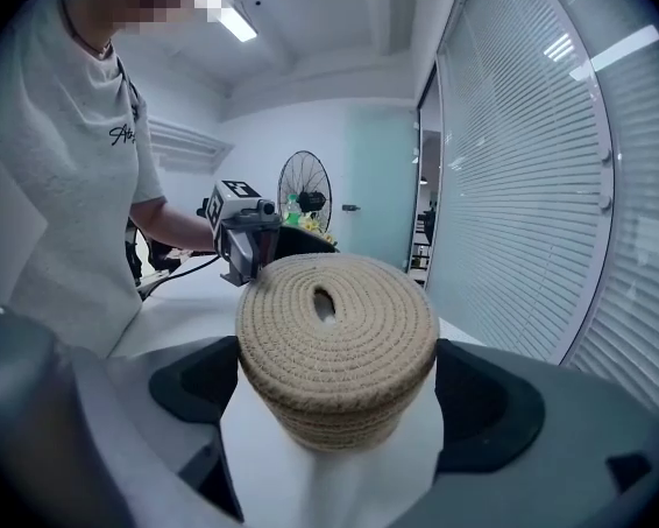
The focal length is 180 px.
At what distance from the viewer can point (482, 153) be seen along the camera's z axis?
53.8 centimetres

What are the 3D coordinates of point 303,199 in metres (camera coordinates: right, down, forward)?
(-0.208, -0.503, 1.330)

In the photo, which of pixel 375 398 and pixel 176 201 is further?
pixel 176 201

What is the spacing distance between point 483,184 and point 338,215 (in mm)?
1696

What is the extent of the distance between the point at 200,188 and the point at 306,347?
3.193 metres

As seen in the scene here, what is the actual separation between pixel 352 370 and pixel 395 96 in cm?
262.2

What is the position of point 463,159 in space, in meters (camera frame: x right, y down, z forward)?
(0.713, -0.555, 0.706)

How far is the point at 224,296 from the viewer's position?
374 mm

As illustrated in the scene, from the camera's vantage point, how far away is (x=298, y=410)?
0.077 m

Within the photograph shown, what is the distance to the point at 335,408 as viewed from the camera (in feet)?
0.247

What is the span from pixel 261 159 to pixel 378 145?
5.259 ft

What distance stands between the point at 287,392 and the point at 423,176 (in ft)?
7.312

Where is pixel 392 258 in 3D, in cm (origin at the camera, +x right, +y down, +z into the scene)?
(80.5, -7.1, 215.5)

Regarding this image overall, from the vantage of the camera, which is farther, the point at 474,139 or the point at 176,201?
the point at 176,201

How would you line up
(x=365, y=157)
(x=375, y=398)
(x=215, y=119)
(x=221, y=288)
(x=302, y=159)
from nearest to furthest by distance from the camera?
(x=375, y=398), (x=221, y=288), (x=302, y=159), (x=365, y=157), (x=215, y=119)

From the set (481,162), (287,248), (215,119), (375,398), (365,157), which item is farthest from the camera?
(215,119)

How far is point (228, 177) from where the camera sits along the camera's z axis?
7.752ft

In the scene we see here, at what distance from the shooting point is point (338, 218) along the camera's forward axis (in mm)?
2158

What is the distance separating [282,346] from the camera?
9.7 centimetres

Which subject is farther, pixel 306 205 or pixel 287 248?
pixel 306 205

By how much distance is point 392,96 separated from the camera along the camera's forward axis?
1530 millimetres

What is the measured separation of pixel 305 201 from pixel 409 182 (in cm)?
129.2

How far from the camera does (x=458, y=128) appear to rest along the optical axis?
709mm
